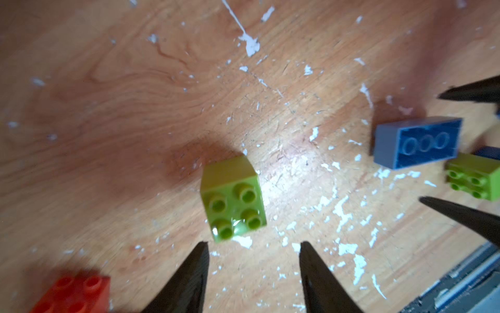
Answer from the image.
Estimate the distance between the camera and the studded blue brick near (419, 141). I need it in meters. Answer: 0.14m
If I want the fingers aimed exactly at the studded blue brick near (419, 141), how do I shift them without going forward, in meters? Answer: right 0.13m / up 0.03m
right of the claw: the red lego tower? Answer: nope
Do the fingers need to come up or go down in the wrist cam's view to aim at the red lego tower? Answer: down
